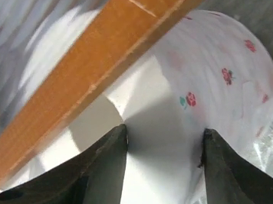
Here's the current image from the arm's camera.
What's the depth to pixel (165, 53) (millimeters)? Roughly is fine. The camera is separated from pixel (165, 53) by 142 mm.
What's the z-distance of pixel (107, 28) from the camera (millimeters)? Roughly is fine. The camera sees pixel (107, 28) at a depth of 114 mm.
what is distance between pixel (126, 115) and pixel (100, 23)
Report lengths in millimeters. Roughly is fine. The 3D distance between pixel (126, 115) and pixel (100, 23) comes to 46 mm.
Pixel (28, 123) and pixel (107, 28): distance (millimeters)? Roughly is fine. distance from pixel (28, 123) to pixel (107, 28) is roughly 76 mm
